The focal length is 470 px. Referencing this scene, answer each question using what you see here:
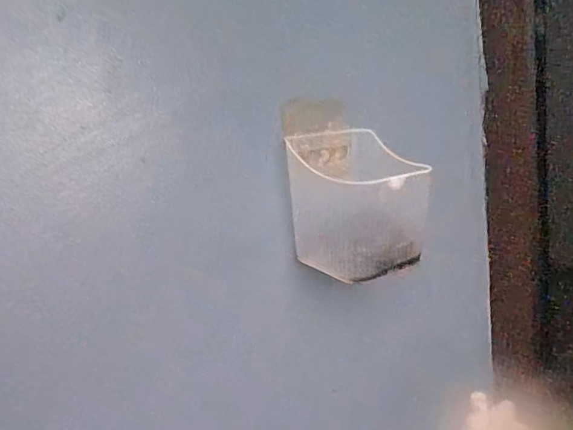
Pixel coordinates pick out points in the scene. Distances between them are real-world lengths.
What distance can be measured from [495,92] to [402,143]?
128 millimetres

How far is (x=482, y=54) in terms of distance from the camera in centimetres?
53.1

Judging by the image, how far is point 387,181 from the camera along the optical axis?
0.343 metres

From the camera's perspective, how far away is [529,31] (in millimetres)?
513

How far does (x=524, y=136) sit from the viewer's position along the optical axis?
21.64 inches

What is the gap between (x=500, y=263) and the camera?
1.958 feet

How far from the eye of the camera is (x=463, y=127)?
1.798ft

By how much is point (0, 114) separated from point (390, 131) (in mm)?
409

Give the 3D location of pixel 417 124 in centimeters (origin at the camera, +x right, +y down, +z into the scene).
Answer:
(14.8, -10.2, 53.1)

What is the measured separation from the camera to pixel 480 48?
0.528 m

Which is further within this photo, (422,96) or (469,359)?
(469,359)

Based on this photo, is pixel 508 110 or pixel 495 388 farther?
pixel 495 388

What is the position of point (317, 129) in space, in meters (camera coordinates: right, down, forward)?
(0.027, -0.075, 0.413)

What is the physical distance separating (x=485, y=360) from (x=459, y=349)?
0.150ft

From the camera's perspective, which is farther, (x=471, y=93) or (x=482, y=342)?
(x=482, y=342)

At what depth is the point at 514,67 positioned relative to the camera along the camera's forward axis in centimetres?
53.2

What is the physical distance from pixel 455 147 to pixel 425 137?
0.043 metres

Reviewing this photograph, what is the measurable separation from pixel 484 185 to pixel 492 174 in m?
0.017

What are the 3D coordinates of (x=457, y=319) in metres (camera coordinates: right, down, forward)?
(0.213, 0.131, 0.585)

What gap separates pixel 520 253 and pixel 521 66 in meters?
0.224

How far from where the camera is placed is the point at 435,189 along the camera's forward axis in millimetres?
558
